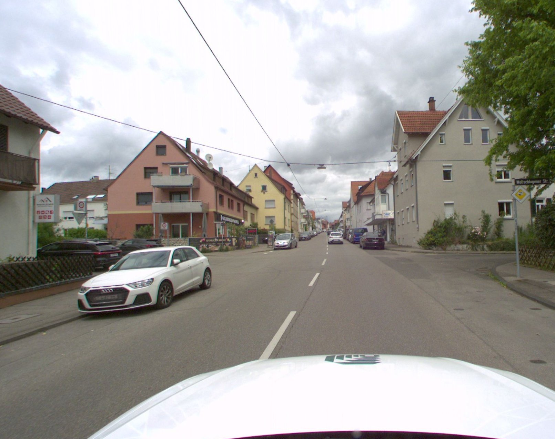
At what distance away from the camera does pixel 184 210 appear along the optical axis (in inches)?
1480

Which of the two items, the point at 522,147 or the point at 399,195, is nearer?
the point at 522,147

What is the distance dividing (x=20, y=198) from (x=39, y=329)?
9.51 metres

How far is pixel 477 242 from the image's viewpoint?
22.5 metres

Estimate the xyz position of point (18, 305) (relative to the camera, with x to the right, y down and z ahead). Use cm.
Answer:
(-660, 225, 1046)

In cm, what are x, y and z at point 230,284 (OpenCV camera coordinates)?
(-141, 213, 1162)

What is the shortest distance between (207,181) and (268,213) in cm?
2280

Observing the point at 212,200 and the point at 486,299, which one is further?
the point at 212,200

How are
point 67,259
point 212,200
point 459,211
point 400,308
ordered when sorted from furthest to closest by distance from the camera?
point 212,200 > point 459,211 > point 67,259 > point 400,308

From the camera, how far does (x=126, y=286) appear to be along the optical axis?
7962 millimetres

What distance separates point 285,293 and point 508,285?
5912mm

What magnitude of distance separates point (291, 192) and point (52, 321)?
2763 inches

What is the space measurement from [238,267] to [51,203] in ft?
25.8

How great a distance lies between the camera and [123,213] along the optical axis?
40.7 metres

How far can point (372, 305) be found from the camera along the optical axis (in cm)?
658

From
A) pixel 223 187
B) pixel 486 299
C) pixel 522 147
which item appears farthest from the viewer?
pixel 223 187

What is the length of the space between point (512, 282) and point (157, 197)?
37.5 m

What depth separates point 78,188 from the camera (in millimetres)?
65387

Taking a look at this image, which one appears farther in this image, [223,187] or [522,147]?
[223,187]

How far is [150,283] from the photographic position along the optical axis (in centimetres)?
823

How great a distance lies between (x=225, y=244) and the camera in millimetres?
32655

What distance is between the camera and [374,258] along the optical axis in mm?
17686

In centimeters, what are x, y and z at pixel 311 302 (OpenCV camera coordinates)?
(79, 179, 730)
